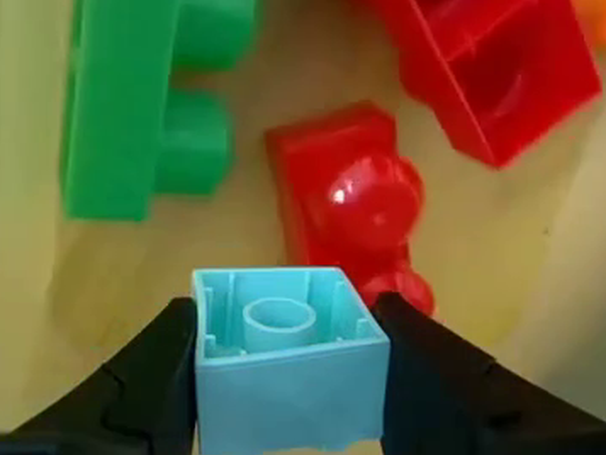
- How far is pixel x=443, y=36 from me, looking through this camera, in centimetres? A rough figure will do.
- Close to 12cm.
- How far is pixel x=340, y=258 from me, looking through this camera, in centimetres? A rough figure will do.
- Close to 14cm.
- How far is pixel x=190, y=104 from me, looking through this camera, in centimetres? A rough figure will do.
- Close to 12cm.
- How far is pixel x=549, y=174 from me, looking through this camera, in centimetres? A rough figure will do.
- Close to 19cm.
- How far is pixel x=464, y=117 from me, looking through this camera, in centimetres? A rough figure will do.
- Close to 13cm.
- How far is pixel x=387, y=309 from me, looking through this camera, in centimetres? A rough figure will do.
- Close to 10cm.
